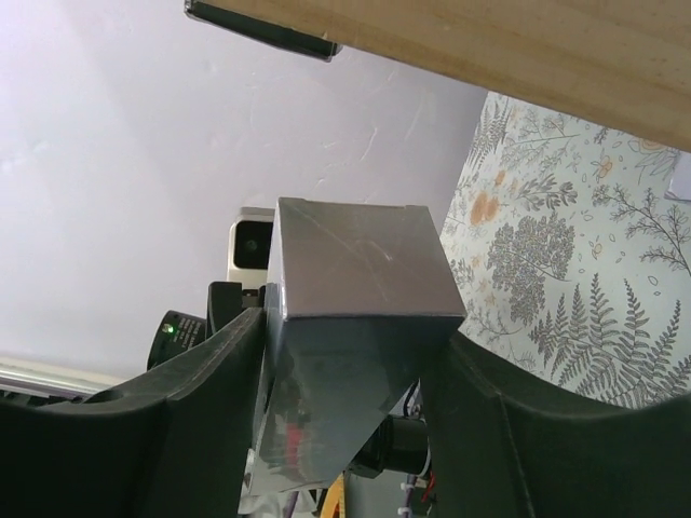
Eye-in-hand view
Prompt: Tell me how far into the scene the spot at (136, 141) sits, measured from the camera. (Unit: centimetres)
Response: 69.4 cm.

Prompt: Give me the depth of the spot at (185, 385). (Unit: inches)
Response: 3.1 in.

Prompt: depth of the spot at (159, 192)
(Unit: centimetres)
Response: 72.2 cm.

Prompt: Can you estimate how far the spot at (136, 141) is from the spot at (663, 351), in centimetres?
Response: 73.9 cm.

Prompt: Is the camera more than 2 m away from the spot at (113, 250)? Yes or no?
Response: No.

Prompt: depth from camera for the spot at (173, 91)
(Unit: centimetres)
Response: 66.9 cm.

